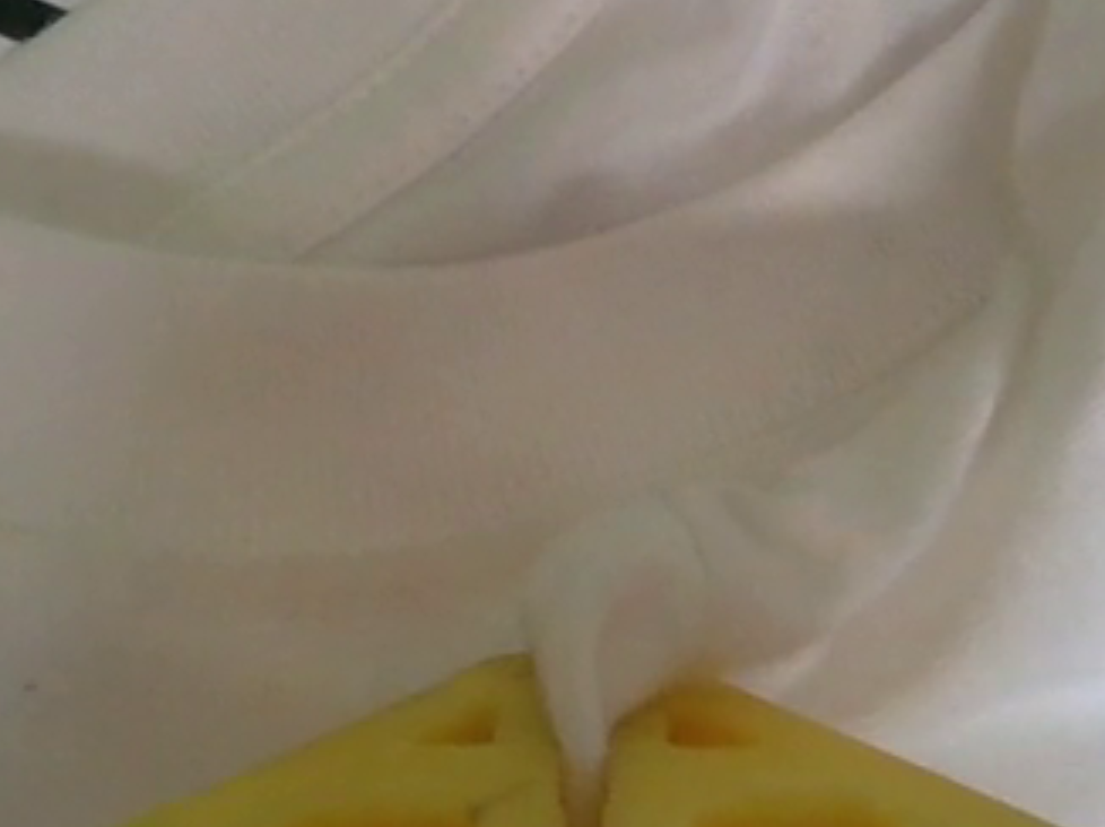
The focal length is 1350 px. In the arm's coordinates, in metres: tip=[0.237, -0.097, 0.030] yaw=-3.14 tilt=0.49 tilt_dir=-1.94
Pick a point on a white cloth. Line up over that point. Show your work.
White cloth: pixel (927, 201)
Spot straight below the gripper: (525, 638)
Offset right in the picture ≈ 0.038 m
Offset up in the picture ≈ 0.038 m
Picture right, in the arm's axes = (cos(yaw), sin(yaw)) = (cos(-3.14), sin(-3.14)) = (-1.000, -0.002)
Picture up, in the arm's axes = (-sin(yaw), cos(yaw)) = (0.002, -1.000)
Move = offset right × picture right + offset up × picture up = 0.038 × (-1.000, -0.002) + 0.038 × (0.002, -1.000) = (-0.038, -0.038) m
New position = tip + move = (0.237, -0.097) + (-0.038, -0.038) = (0.199, -0.135) m
Length of the move = √((-0.038)² + (-0.038)²) = 0.054 m
Lined up before moving (within 0.02 m)? 0.054 ≥ 0.02, so no
